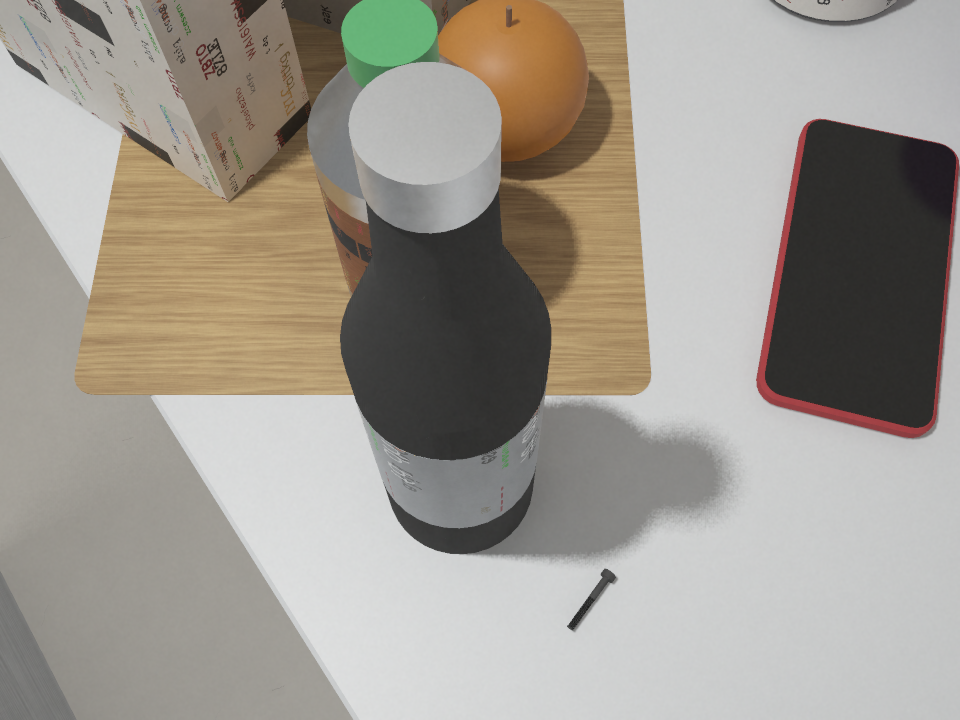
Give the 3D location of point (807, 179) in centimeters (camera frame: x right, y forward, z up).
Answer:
(15.2, 45.0, 8.4)

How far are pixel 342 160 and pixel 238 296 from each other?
132 millimetres

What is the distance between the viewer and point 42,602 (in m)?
1.031

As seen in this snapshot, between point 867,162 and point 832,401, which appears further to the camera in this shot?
point 867,162

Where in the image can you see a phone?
(862,279)

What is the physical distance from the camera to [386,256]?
21.5cm

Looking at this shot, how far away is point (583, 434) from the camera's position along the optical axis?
16.03 inches

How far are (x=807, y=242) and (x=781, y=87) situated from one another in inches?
3.78

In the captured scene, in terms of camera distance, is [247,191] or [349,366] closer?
[349,366]

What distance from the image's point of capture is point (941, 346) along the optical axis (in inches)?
16.31

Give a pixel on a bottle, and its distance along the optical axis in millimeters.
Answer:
(443,313), 229 millimeters

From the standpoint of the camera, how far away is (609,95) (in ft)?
1.582

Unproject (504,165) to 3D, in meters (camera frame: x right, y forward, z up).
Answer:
(0.012, 0.465, 0.094)

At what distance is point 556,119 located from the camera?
0.424 m

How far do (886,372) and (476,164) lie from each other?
0.286 meters

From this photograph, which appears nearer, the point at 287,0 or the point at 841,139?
the point at 841,139

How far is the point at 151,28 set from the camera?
1.167 feet

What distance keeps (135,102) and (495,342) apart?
266 mm

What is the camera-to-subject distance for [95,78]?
436 millimetres
